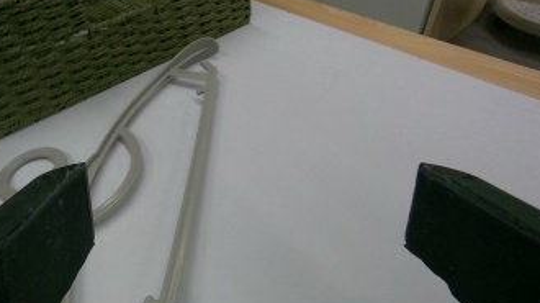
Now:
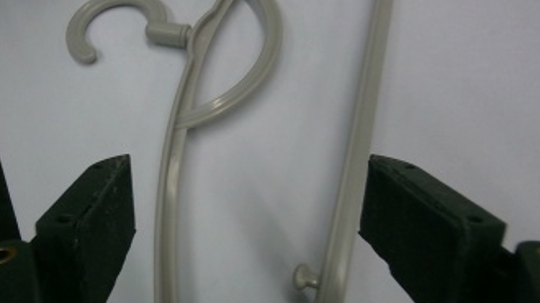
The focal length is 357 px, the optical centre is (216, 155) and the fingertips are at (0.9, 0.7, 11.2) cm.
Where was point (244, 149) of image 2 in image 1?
[121, 236]
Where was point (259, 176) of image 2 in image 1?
[129, 251]
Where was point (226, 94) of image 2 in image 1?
[106, 202]
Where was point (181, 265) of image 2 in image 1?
out of view
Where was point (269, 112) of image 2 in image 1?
[136, 209]
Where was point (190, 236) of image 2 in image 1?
[82, 300]
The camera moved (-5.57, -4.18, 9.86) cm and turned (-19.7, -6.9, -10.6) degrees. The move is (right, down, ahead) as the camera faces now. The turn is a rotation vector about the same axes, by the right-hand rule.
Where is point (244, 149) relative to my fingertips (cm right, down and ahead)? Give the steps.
Match in image 1: (121, 236)
Lens distortion: small
With the camera's turn undone = (121, 236) rotated by (19.7, 6.9, 10.6) degrees = (165, 97)
Disparity in x = 165 - 244 = -79 px
Pixels from centre = 165 - 216 = -51 px
Depth = (focal length · move right - pixels from centre · move ahead) / disparity = (357 · (-5.57) - (-51) · 9.86) / (-79) = (-1988.49 - (-502.86)) / (-79) = -1485.63 / (-79) = 18.8 cm
Right of the camera = (x - centre x) · depth / focal length = (244 - 216) · 18.8 / 357 = 1.5 cm
Down from the camera = (y - centre y) · depth / focal length = (149 - 155) · 18.8 / 357 = -0.3 cm
Offset = (right, down, depth) - fingertips = (1.5, -0.3, 18.8) - (0.9, 0.7, 11.2) = (0.6, -1.0, 7.6) cm
Is that point where the fingertips would close? no
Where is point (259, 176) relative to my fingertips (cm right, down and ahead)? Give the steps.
Match in image 1: (129, 251)
Lens distortion: small
With the camera's turn undone = (129, 251) rotated by (19.7, 6.9, 10.6) degrees = (171, 113)
Disparity in x = 171 - 259 = -88 px
Pixels from centre = 171 - 216 = -45 px
Depth = (focal length · move right - pixels from centre · move ahead) / disparity = (357 · (-5.57) - (-45) · 9.86) / (-88) = (-1988.49 - (-443.7)) / (-88) = -1544.79 / (-88) = 17.6 cm
Right of the camera = (x - centre x) · depth / focal length = (259 - 216) · 17.6 / 357 = 2.1 cm
Down from the camera = (y - centre y) · depth / focal length = (176 - 155) · 17.6 / 357 = 1.0 cm
Offset = (right, down, depth) - fingertips = (2.1, 1.0, 17.6) - (0.9, 0.7, 11.2) = (1.2, 0.3, 6.4) cm
Is that point where the fingertips would close? no
